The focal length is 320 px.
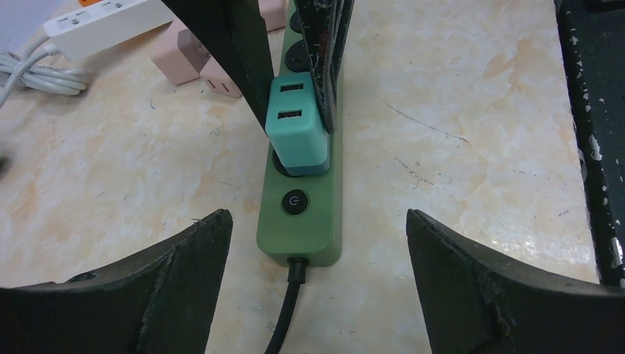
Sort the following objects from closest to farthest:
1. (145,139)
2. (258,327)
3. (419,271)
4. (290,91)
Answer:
1. (419,271)
2. (290,91)
3. (258,327)
4. (145,139)

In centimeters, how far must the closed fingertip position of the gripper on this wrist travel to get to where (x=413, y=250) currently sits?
4.5

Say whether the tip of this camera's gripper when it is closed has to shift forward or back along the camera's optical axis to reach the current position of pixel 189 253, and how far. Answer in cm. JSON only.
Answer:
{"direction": "back", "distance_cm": 4.7}

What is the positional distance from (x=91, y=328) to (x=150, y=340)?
2.4 centimetres

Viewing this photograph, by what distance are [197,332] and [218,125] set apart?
210 millimetres

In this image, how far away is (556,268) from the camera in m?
0.166

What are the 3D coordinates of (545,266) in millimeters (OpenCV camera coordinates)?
(121, 48, 167)

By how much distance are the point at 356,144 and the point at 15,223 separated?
0.323 meters

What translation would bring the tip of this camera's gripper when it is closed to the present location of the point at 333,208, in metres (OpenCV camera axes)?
(0.009, -0.002, 0.031)

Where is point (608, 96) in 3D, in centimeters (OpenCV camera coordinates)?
(18.7, -5.1, 20.2)

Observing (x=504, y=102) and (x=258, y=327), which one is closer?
(x=258, y=327)

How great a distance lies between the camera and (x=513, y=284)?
0.068m

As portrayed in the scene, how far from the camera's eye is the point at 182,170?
27.1cm

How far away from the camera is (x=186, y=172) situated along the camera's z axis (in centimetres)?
26.9

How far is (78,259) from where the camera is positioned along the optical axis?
0.252 metres

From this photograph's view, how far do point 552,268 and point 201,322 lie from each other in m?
0.174

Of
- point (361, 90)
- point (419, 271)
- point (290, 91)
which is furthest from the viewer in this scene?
point (361, 90)

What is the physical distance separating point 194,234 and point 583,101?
24.8 cm

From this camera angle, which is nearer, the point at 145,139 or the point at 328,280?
the point at 328,280

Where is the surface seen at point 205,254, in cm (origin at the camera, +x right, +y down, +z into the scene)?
(-4.1, 2.9, 11.7)

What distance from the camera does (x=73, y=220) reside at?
27.6cm

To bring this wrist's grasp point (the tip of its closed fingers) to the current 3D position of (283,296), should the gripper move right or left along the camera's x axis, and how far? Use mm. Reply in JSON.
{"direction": "left", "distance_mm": 21}

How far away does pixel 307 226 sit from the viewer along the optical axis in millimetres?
179

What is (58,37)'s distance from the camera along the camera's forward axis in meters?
0.337

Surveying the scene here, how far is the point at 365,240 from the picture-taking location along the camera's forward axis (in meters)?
0.200

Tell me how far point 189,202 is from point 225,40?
0.155m
